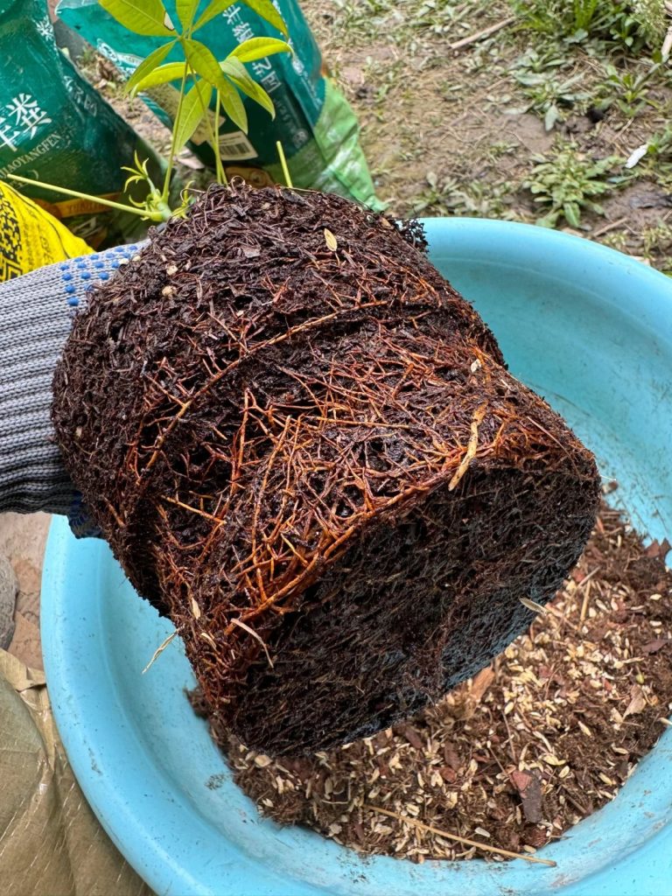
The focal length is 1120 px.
distance camera the small green weed clump located at <569, 185>
a: 18 inches
b: 33 inches
Answer: b
I'm wondering how far the green leaf located at <192, 112> is from pixel <550, 314>.
a: 6 inches
b: 11 inches
Answer: b
need distance the small green weed clump located at <569, 185> to the brown twig located at <459, 838>
a: 10 inches
b: 5 inches
c: 20 inches
Answer: c
Is the young plant stem located at <87, 197> more distant from the camera than 50 inches?
a: No
b: Yes
Answer: a
How far would I have to move to get from the young plant stem located at <87, 197> to pixel <633, 493> in a straight line?
a: 14 inches
b: 3 inches
c: 8 inches
d: 5 inches
Answer: a
Camera distance of the green leaf located at <192, 112>?
a: 12 inches
b: 19 inches
Answer: b
I want to know how far the brown twig located at <459, 838> is from the camera.
a: 42 inches
b: 22 inches
Answer: b
